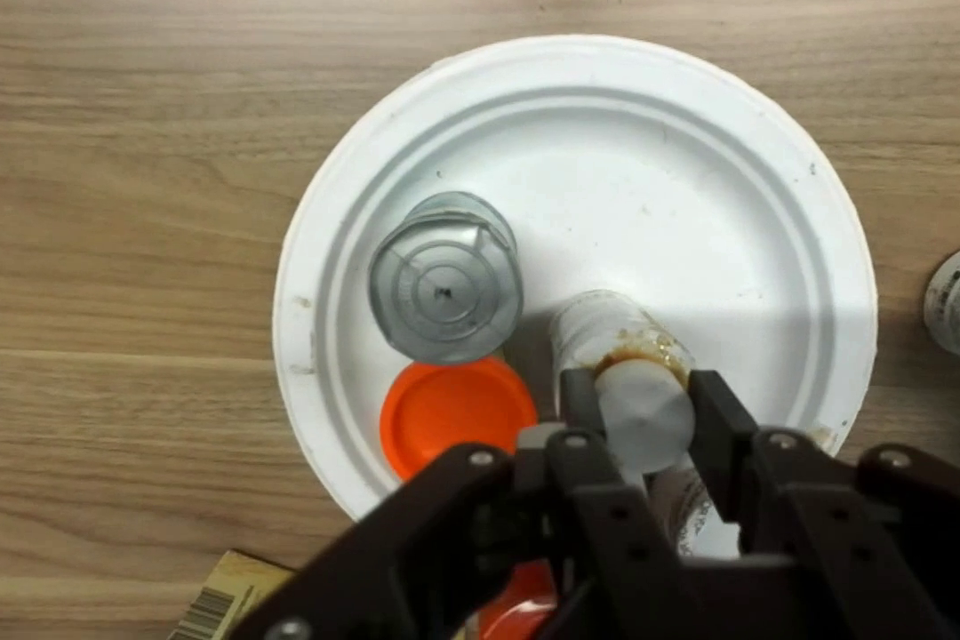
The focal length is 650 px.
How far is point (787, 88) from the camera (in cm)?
23.3
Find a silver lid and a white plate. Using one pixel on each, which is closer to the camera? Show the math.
Silver lid: at (444, 278), depth: about 18.3 cm
White plate: at (661, 185), depth: about 23.9 cm
Compare the depths: 18.3 < 23.9
Closer: silver lid
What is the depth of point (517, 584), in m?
0.172
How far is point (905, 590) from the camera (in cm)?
8.0
